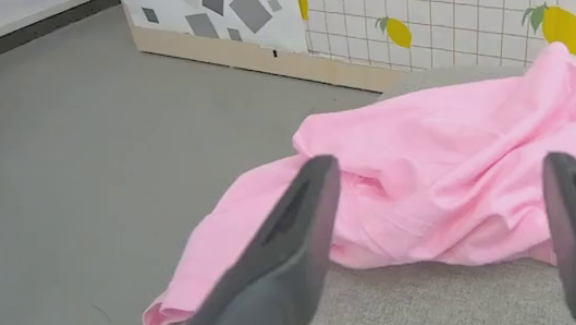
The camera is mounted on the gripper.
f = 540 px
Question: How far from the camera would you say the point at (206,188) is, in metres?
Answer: Roughly 1.073 m from the viewpoint.

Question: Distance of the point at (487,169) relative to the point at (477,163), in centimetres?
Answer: Looks like 0.9 cm.

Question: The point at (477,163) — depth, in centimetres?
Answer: 26.9 cm.

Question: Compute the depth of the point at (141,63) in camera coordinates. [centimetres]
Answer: It's about 158.7 cm away.

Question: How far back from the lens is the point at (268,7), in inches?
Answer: The camera is 49.0 in from the point at (268,7).

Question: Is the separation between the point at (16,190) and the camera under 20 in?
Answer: no

